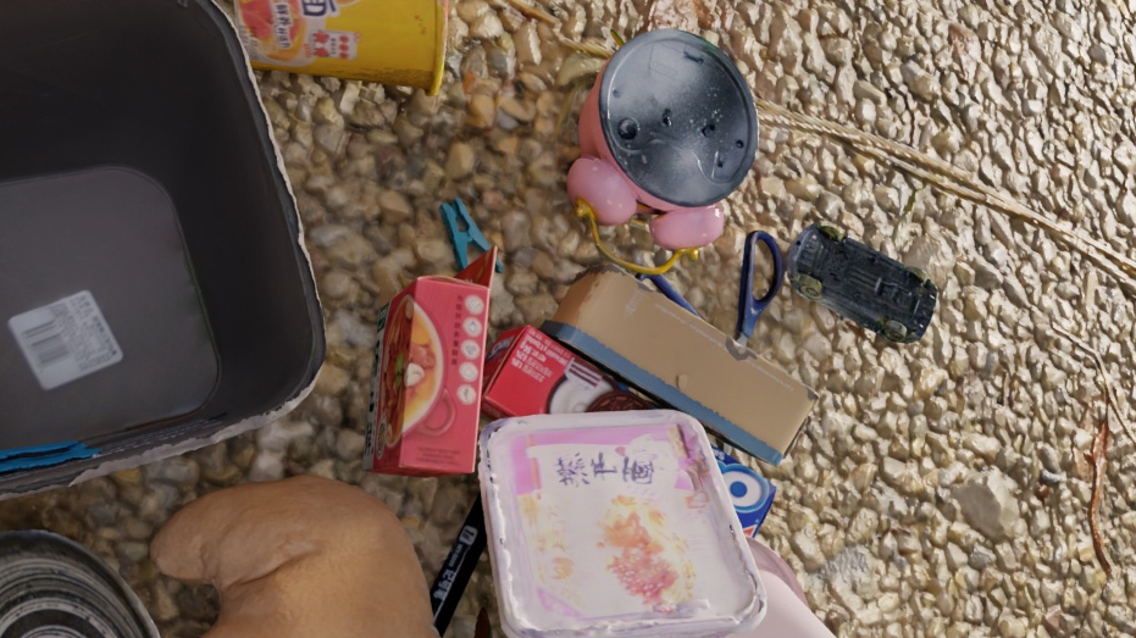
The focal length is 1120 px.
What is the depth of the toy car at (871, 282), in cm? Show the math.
Edges: (789, 246), (931, 319)
Physical size across the line of sight ≈ 11.6 cm
Size in pixels = √((931 − 789)² + (319 − 246)²) = 160 px
Depth = focal length × physical size ÷ size in pixels = 1120 × 11.6 ÷ 160 = 81.2 cm
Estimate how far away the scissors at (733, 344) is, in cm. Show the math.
Edges: (644, 274), (780, 461)
Physical size across the line of sight ≈ 16.3 cm
Size in pixels = √((780 − 644)² + (461 − 274)²) = 231 px
Depth = focal length × physical size ÷ size in pixels = 1120 × 16.3 ÷ 231 = 79.0 cm
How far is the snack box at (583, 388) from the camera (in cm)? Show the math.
Edges: (485, 361), (775, 494)
Physical size across the line of sight ≈ 20.7 cm
Size in pixels = √((775 − 485)² + (494 − 361)²) = 319 px
Depth = focal length × physical size ÷ size in pixels = 1120 × 20.7 ÷ 319 = 72.7 cm
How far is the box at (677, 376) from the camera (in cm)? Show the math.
Edges: (567, 290), (800, 429)
Physical size across the line of sight ≈ 17.4 cm
Size in pixels = √((800 − 567)² + (429 − 290)²) = 271 px
Depth = focal length × physical size ÷ size in pixels = 1120 × 17.4 ÷ 271 = 71.9 cm
